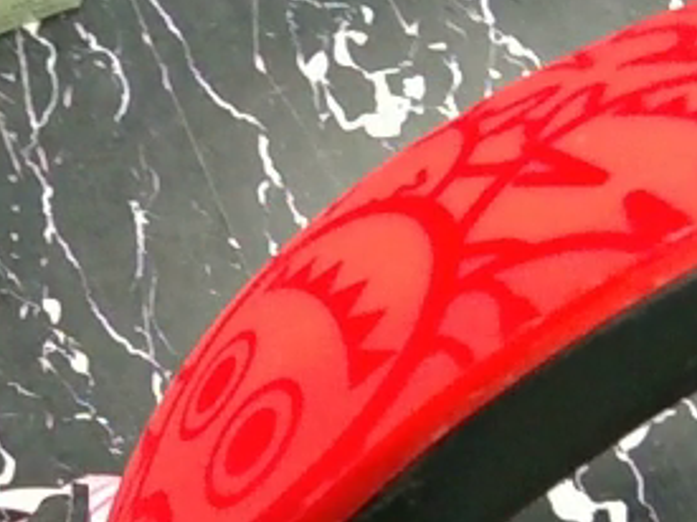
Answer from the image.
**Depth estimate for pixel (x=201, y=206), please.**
Approximately 0.386 m

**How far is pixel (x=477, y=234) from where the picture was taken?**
Approximately 0.080 m

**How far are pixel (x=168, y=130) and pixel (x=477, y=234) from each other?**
Approximately 0.323 m

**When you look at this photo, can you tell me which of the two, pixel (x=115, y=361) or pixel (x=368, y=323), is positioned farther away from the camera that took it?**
Pixel (x=115, y=361)

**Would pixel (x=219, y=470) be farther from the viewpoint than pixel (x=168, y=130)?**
No

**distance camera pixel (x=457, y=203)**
Approximately 0.085 m

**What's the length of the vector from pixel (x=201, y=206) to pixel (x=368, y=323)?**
Approximately 0.312 m

